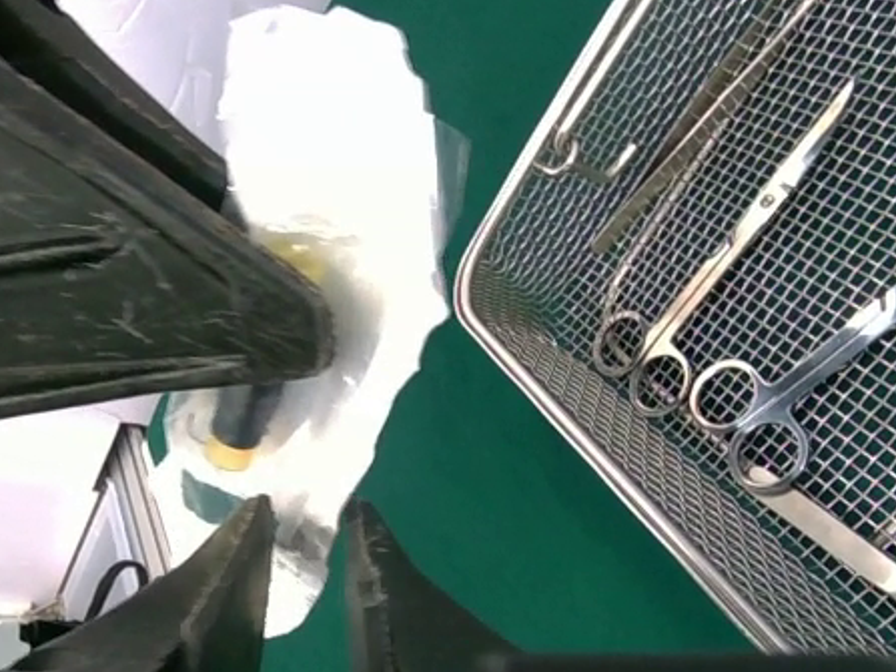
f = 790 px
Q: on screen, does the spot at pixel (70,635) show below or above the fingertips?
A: below
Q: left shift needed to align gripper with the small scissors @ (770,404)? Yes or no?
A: no
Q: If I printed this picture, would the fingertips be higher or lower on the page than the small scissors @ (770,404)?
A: lower
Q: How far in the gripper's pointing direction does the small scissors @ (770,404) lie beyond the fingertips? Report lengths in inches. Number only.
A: 4
